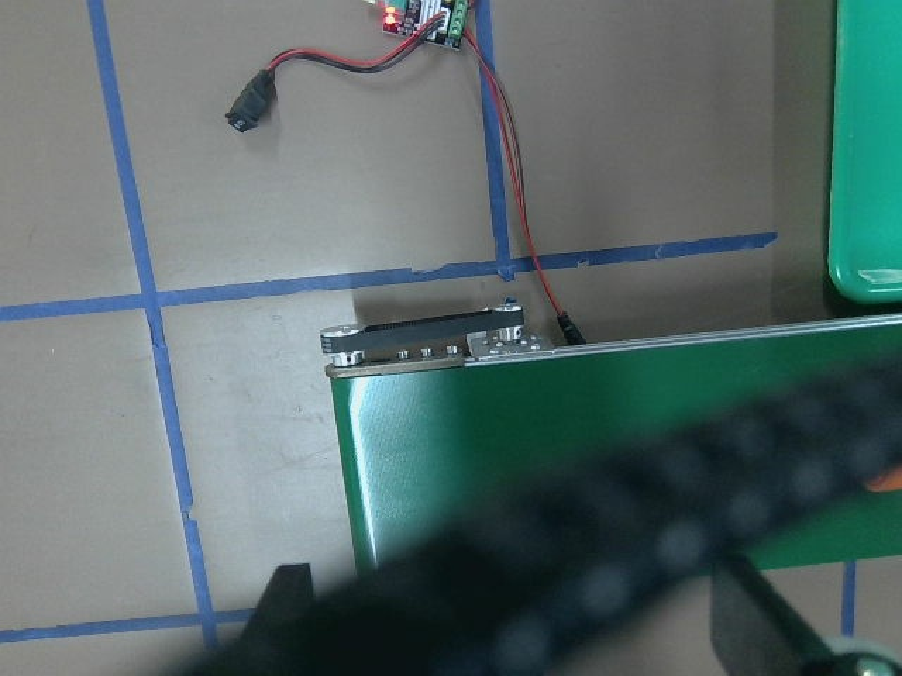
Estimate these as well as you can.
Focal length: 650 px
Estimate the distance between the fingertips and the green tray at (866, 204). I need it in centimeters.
40 cm
